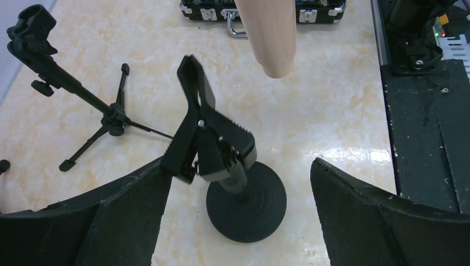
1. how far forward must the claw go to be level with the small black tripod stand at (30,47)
13.7 cm.
